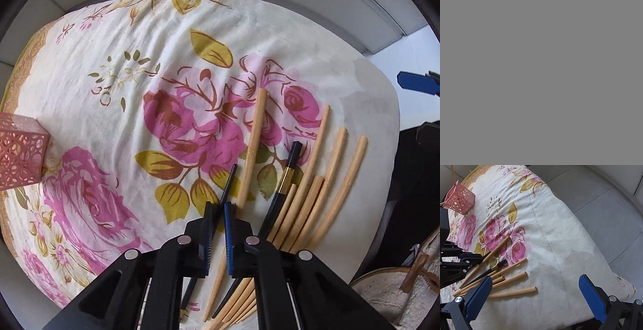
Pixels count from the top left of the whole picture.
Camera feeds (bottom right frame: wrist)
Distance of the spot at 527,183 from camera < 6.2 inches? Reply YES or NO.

NO

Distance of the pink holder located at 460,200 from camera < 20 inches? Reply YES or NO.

YES

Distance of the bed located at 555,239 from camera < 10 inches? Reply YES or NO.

YES

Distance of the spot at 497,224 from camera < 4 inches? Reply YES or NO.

NO

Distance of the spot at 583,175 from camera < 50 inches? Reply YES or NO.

YES

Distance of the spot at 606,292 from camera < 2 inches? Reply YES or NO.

NO

